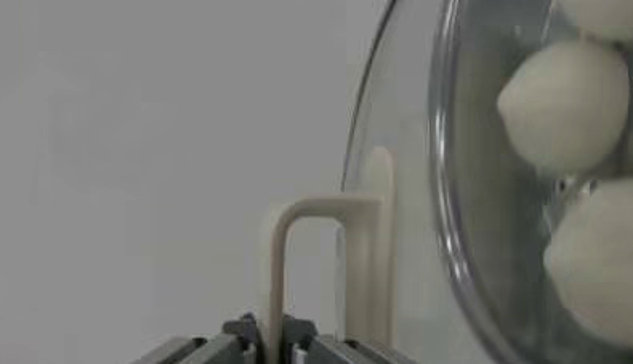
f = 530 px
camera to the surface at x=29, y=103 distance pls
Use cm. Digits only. 52.0
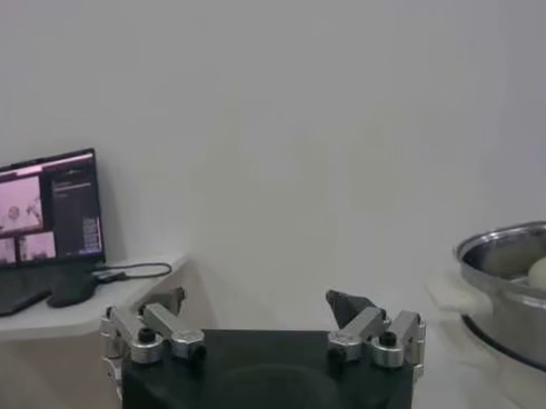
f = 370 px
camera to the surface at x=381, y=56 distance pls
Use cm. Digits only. 70.6
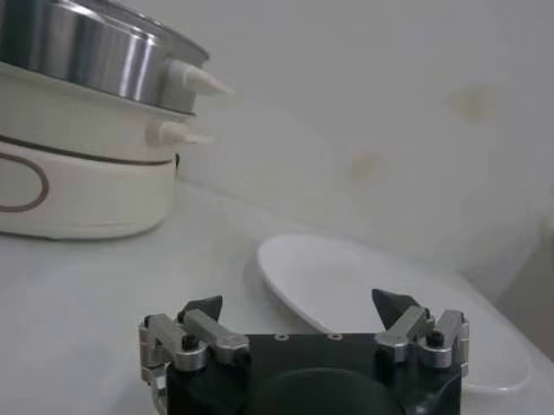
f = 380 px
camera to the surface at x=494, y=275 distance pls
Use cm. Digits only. 77.3
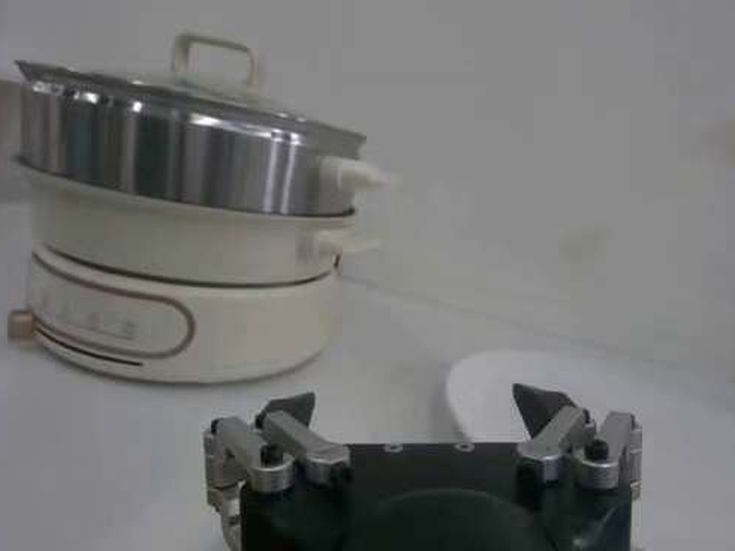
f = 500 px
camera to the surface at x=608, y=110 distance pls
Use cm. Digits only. 65.7
